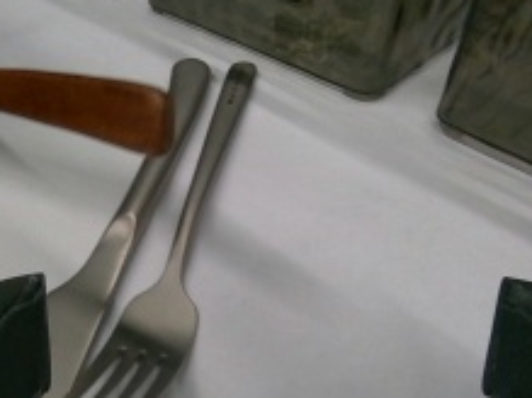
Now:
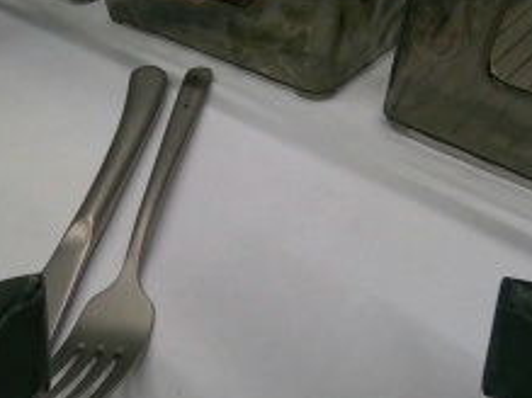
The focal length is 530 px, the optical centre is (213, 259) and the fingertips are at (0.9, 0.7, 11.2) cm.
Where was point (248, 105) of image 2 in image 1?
[295, 103]
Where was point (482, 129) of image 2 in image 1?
out of view
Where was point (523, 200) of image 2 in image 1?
out of view
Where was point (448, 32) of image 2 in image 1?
[515, 34]
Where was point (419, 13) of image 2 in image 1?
[485, 13]
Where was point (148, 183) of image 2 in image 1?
[192, 181]
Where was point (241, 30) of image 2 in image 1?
[289, 25]
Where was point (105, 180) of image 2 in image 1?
[147, 176]
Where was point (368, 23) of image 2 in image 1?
[423, 21]
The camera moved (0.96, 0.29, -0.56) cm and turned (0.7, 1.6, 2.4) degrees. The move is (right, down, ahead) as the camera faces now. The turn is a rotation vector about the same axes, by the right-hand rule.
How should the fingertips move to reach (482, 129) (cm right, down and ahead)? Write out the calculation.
Same point in image 1: out of view, so can't triangulate
Depth by eye ≈ 18.5 cm
Right of the camera = (x - centre x) × depth / focal length = (482 - 213) × 18.5 / 530 = 9.4 cm
Down from the camera = (y - centre y) × depth / focal length = (129 - 259) × 18.5 / 530 = -4.5 cm
Offset = (right, down, depth) - fingertips = (9.4, -4.5, 18.5) - (0.9, 0.7, 11.2) = (8.5, -5.2, 7.3) cm
Between the fingers? no
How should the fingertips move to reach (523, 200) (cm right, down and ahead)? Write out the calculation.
Same point in image 1: out of view, so can't triangulate
Depth by eye ≈ 18.2 cm
Right of the camera = (x - centre x) × depth / focal length = (523 - 213) × 18.2 / 530 = 10.6 cm
Down from the camera = (y - centre y) × depth / focal length = (200 - 259) × 18.2 / 530 = -2.0 cm
Offset = (right, down, depth) - fingertips = (10.6, -2.0, 18.2) - (0.9, 0.7, 11.2) = (9.7, -2.7, 7.0) cm
Between the fingers? no
